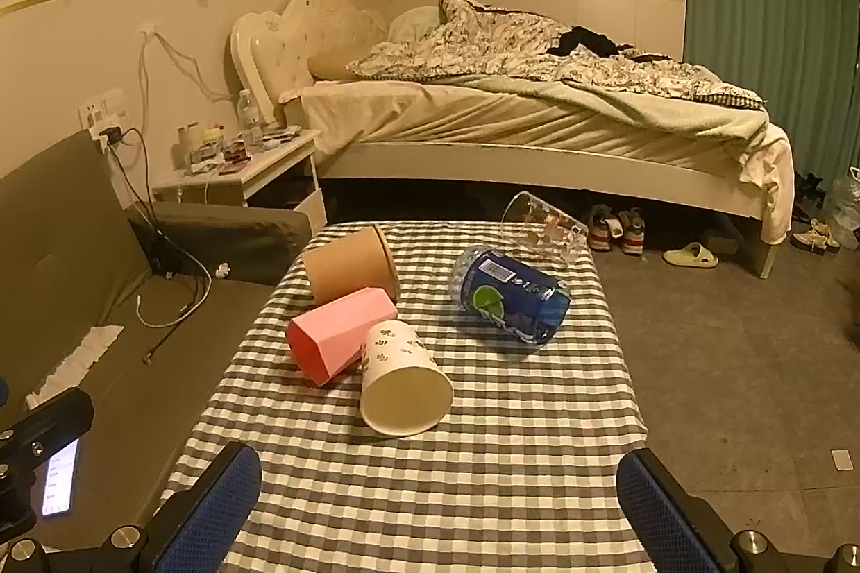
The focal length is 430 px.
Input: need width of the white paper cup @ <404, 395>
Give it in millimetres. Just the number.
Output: 65
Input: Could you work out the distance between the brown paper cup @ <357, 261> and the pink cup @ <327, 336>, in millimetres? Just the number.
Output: 102
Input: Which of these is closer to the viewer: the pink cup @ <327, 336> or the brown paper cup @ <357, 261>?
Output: pink cup
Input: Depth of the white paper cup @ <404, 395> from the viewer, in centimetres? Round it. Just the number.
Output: 32
